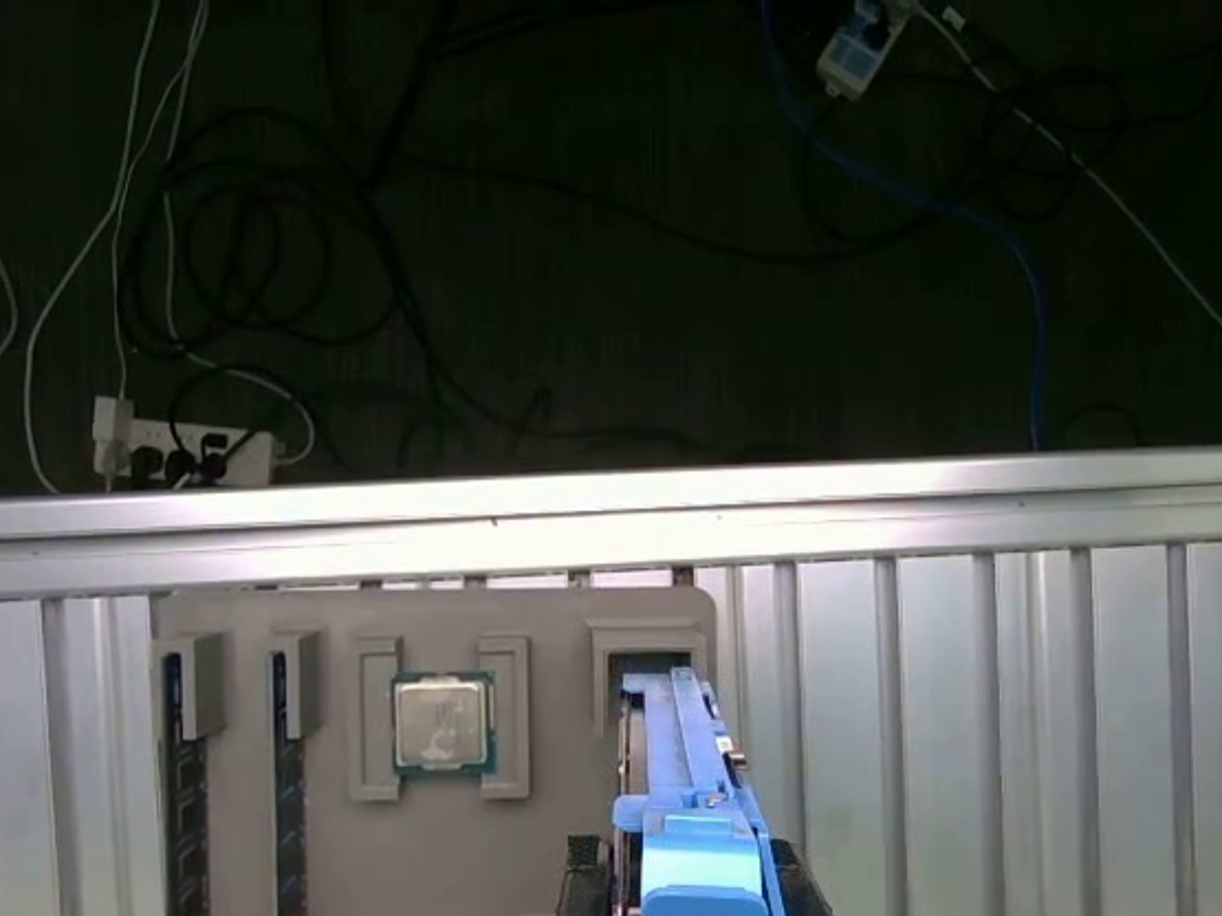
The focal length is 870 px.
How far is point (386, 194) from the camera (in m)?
1.14
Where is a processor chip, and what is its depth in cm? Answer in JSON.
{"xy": [443, 723], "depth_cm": 31.2}
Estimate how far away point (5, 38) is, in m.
1.11
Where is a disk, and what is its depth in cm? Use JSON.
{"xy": [705, 884], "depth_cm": 12.3}
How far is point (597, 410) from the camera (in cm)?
115.9
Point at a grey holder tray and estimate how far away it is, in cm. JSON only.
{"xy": [540, 884], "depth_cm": 32.5}
